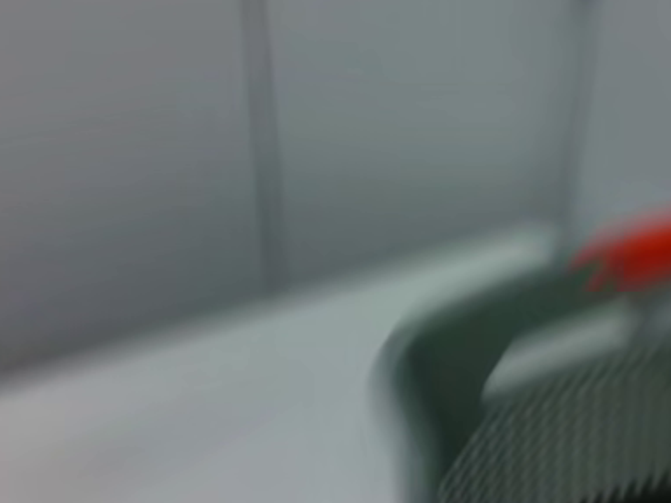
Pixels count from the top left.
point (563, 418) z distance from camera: 51.4 centimeters
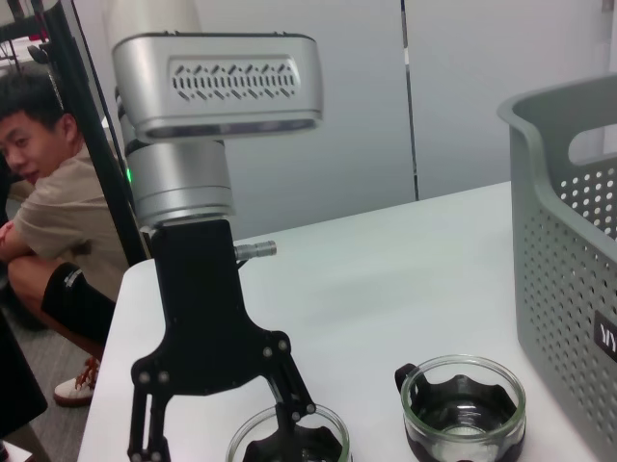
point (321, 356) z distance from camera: 49.4 centimeters
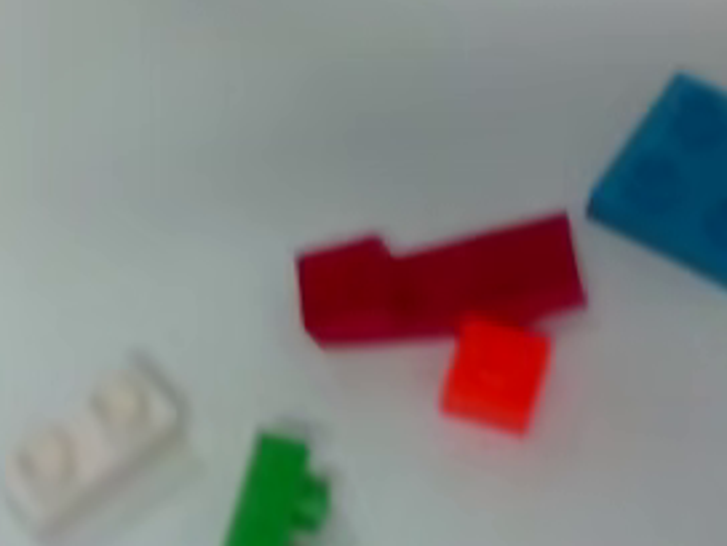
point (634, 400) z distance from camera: 28.3 centimeters
